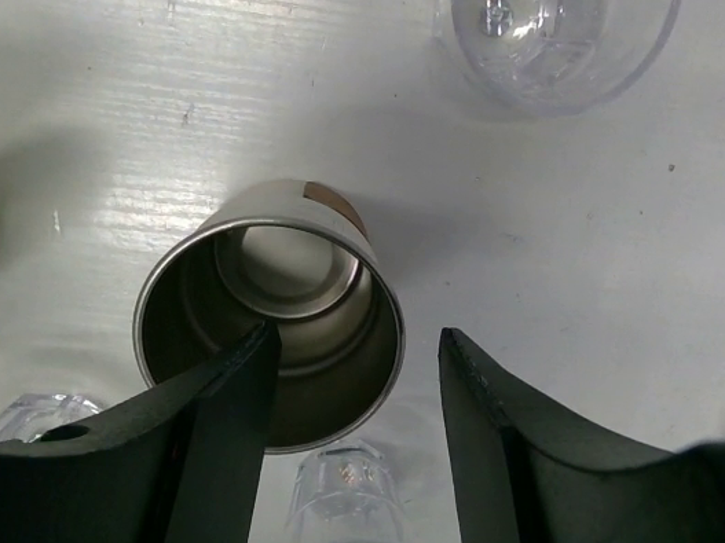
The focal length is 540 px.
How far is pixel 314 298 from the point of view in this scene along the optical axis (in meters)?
0.24

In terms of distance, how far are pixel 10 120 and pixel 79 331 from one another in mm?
91

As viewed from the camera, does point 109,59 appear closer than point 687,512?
No

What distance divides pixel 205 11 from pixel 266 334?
0.438 feet

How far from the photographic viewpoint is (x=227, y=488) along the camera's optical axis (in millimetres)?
103

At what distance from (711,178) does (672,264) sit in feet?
0.14

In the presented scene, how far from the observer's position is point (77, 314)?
23.8 centimetres

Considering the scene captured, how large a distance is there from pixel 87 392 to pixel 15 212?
0.09m

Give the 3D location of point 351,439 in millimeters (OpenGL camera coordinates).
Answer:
(-5, -85, -273)

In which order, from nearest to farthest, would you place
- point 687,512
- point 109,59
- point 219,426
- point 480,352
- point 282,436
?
point 687,512, point 219,426, point 480,352, point 282,436, point 109,59

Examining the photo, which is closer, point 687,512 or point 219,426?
point 687,512

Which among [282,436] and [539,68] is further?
[539,68]

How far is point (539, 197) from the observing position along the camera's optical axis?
0.766 feet

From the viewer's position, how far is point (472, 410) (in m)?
0.10

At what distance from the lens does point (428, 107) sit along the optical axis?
0.712 feet

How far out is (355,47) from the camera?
207 millimetres

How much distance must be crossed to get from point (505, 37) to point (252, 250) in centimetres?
13.5

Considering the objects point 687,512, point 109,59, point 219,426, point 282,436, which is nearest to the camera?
point 687,512

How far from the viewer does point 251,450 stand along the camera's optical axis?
120 mm

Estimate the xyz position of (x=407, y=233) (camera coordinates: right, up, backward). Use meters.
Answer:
(0.020, 0.017, -0.235)

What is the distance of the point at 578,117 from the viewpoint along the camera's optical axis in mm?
222

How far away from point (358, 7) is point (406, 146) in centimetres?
5.5

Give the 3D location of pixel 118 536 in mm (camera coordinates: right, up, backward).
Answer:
(-29, -31, -64)
